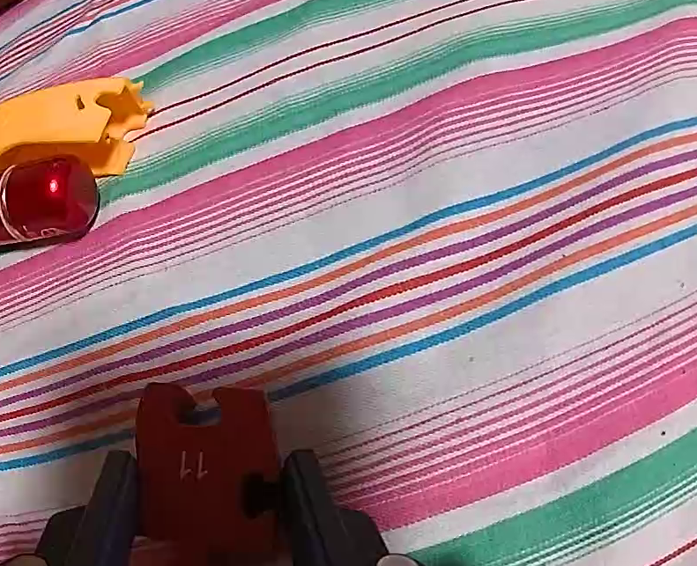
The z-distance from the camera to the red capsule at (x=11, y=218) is 13.9 centimetres.
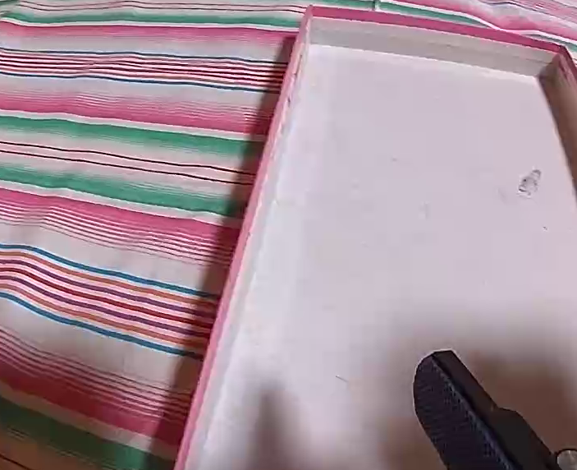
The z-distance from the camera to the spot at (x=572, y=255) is 22.8 centimetres.
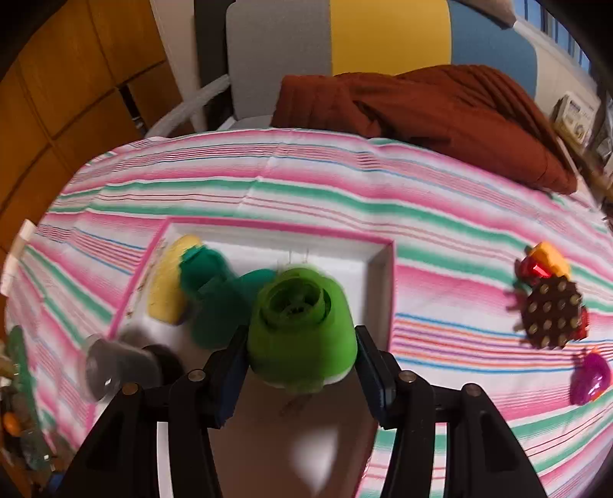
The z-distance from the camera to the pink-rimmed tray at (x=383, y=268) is 14.7 centimetres.
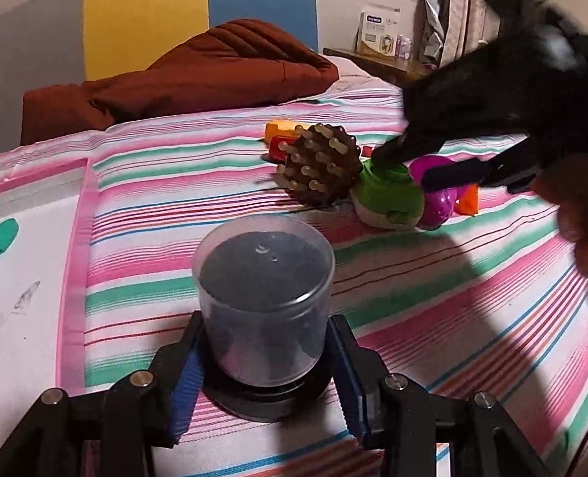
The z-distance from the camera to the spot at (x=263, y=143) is 30.3 centimetres.
